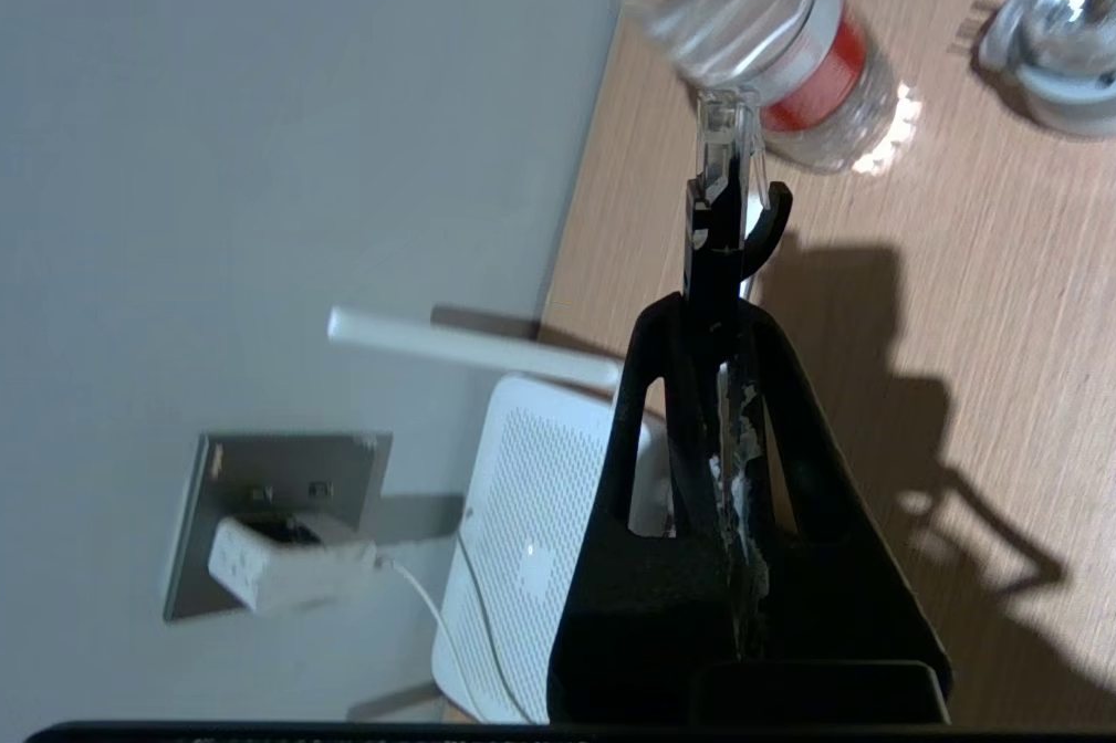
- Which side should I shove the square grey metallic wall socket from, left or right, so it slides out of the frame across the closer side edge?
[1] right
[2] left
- [1] right
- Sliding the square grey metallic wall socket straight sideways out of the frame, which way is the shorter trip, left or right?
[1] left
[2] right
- [1] left
